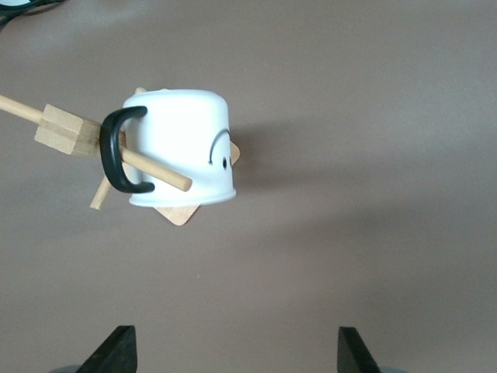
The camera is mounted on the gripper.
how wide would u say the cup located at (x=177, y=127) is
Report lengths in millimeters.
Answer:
96 millimeters
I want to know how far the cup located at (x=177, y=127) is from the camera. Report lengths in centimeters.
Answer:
25.1 centimeters
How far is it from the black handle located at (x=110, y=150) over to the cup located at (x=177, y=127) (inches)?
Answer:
2.0 inches
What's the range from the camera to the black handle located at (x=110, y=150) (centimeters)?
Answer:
23.2 centimeters
